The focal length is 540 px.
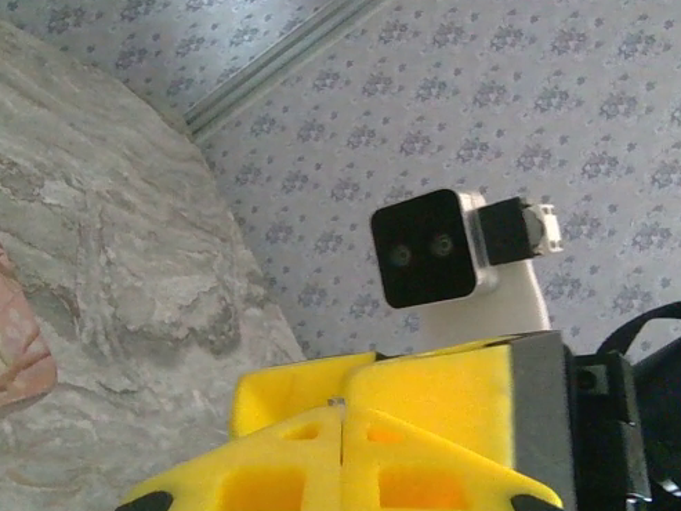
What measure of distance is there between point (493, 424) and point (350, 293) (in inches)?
28.70

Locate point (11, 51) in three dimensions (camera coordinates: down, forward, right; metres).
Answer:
(-0.214, 0.550, -0.345)

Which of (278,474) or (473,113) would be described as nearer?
(278,474)

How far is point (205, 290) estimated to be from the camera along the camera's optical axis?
25.26 inches

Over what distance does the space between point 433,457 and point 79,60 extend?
2.504 ft

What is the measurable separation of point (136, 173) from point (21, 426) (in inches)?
14.52

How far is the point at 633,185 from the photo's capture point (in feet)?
2.393

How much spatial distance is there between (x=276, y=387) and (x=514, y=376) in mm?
62

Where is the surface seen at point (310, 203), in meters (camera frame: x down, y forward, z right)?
(-0.084, 0.872, -0.049)

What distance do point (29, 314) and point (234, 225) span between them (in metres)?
0.543

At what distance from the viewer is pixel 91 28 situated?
0.652m

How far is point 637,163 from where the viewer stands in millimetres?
729

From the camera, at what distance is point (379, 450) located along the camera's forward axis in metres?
0.075

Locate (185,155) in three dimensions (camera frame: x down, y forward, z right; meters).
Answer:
(-0.151, 0.806, -0.233)

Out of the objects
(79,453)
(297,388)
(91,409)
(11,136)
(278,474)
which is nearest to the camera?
(278,474)

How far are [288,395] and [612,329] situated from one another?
2.273 feet

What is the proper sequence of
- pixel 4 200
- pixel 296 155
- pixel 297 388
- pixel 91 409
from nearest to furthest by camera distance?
1. pixel 297 388
2. pixel 91 409
3. pixel 4 200
4. pixel 296 155

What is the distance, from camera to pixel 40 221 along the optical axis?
457mm

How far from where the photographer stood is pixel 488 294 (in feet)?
0.647

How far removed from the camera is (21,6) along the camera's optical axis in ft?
1.889

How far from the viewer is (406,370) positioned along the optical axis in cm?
11.6

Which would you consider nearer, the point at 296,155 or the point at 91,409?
the point at 91,409

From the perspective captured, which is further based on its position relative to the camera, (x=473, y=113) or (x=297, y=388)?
(x=473, y=113)
